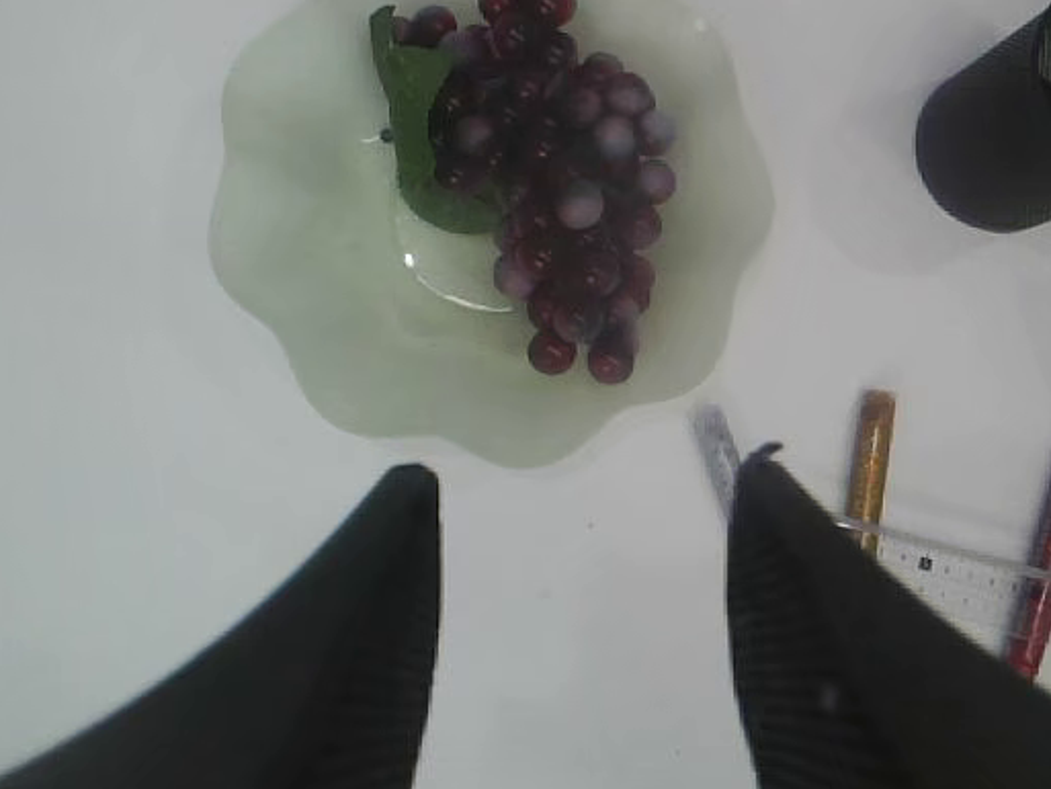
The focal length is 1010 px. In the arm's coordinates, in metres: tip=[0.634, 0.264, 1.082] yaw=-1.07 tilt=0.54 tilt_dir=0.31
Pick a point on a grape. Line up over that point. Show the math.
Grape: at (656, 181)
Where the gripper would land: (496, 468)
Error right in the image ≈ 0.059 m
Error up in the image ≈ 0.110 m
Image right, in the arm's axes = (cos(yaw), sin(yaw)) = (cos(-1.07), sin(-1.07)) = (0.480, -0.877)
Image up, in the arm's axes = (-sin(yaw), cos(yaw)) = (0.877, 0.480)
Move = error right * image right + error up * image up = 0.059 * (0.480, -0.877) + 0.110 * (0.877, 0.480) = (0.125, 0.001) m
New position = tip + move = (0.634, 0.264) + (0.125, 0.001) = (0.759, 0.265) m
Distance to move = sqrt(0.125^2 + 0.001^2) = 0.125 m
Lined up before moving (within 0.02 m)? 0.125 >= 0.02, so no
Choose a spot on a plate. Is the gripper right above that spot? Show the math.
Plate: at (388, 318)
Where the gripper would land: (496, 468)
Error right in the image ≈ -0.045 m
Error up in the image ≈ 0.060 m
Image right, in the arm's axes = (cos(yaw), sin(yaw)) = (cos(-1.07), sin(-1.07)) = (0.480, -0.877)
Image up, in the arm's axes = (-sin(yaw), cos(yaw)) = (0.877, 0.480)
Move = error right * image right + error up * image up = -0.045 * (0.480, -0.877) + 0.060 * (0.877, 0.480) = (0.031, 0.068) m
New position = tip + move = (0.634, 0.264) + (0.031, 0.068) = (0.665, 0.332) m
Distance to move = sqrt(0.031^2 + 0.068^2) = 0.075 m
Lined up (within 0.02 m)? 0.075 >= 0.02, so no
